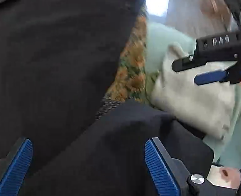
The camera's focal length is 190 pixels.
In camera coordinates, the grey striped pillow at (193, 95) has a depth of 518mm.
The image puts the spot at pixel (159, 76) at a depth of 583mm.
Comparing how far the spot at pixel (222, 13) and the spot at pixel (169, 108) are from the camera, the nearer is the spot at pixel (169, 108).
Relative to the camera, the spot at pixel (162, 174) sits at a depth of 94mm.
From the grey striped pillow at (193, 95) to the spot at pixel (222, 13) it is 1800mm.
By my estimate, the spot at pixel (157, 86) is 554mm from the camera.
